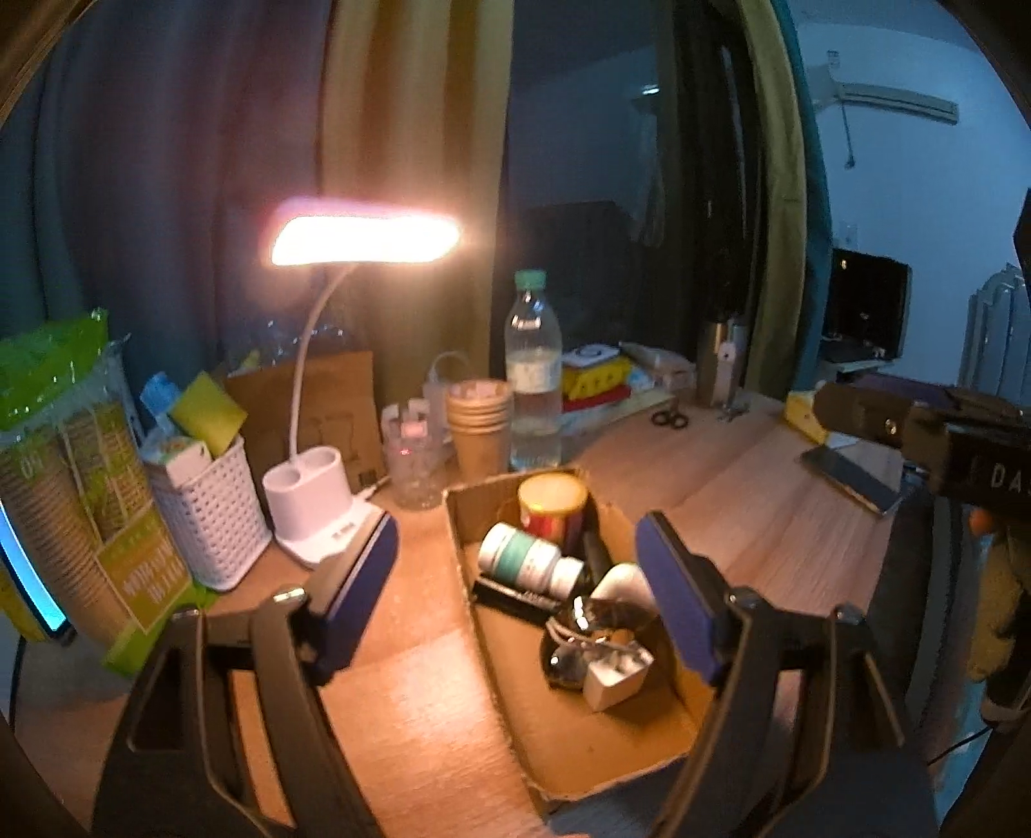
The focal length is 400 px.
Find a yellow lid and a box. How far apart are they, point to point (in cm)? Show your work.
Yellow lid: at (556, 493), depth ≈ 32.1 cm
Box: at (567, 737), depth ≈ 18.0 cm
Gap across the image ≈ 13.2 cm
Depth gap = 32.1 − 18.0 = 14.1 cm
Straight-line distance = √(gap across the image² + depth gap²) = √(13.2² + 14.1²) = 19.3 cm
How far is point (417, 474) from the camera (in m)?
0.392
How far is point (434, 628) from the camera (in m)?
0.265
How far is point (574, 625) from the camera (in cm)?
20.5
